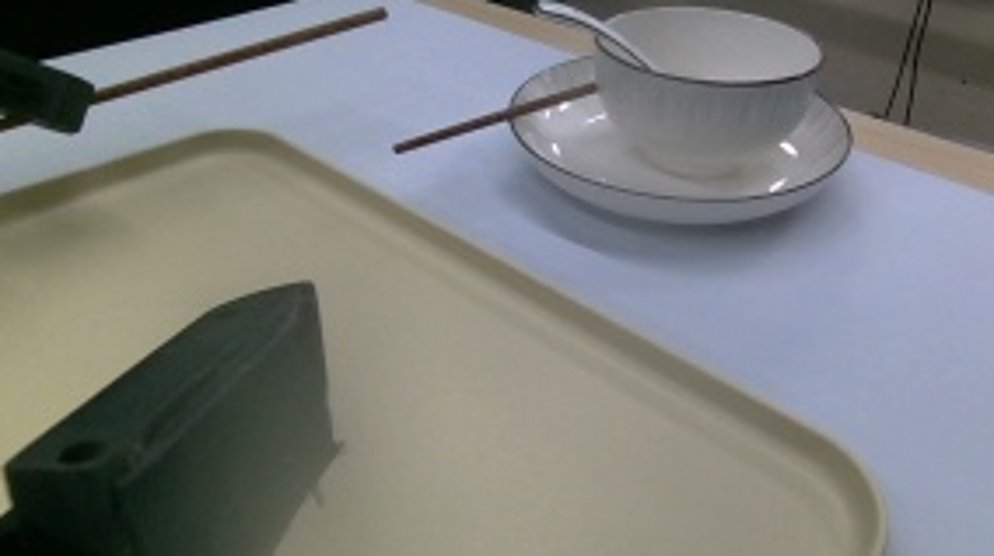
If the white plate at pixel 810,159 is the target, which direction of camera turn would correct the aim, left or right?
right
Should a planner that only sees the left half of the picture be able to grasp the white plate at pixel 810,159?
no
